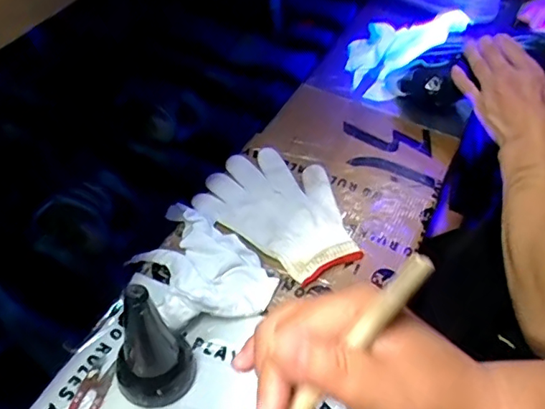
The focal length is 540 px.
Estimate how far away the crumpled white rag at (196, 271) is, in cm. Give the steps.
Edge pixels: (167, 214), (272, 295)
True size ≈ 13.7 cm
Size in pixels = √((272 - 167)² + (295 - 214)²) = 133 px
Distance = focal length · true size / size in pixels = 540 · 13.7 / 133 = 55.6 cm
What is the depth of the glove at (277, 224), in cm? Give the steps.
Edge pixels: (226, 163), (360, 259)
True size ≈ 19.2 cm
Size in pixels = √((360 - 226)² + (259 - 163)²) = 165 px
Distance = focal length · true size / size in pixels = 540 · 19.2 / 165 = 62.8 cm
